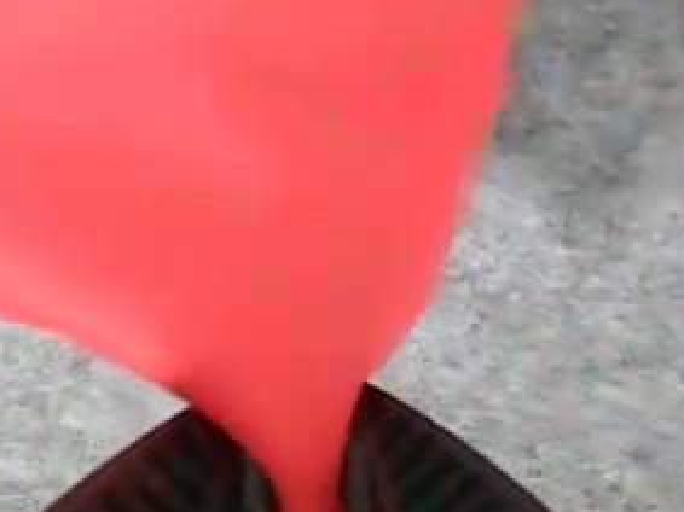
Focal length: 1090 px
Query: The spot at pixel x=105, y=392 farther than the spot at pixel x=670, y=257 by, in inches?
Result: About 1.2 inches.
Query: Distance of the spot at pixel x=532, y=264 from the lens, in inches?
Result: About 7.3 inches.
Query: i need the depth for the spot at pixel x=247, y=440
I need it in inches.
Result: About 4.8 inches.
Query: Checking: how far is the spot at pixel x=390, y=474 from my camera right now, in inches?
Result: About 4.5 inches.
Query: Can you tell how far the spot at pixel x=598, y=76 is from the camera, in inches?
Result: About 6.5 inches.
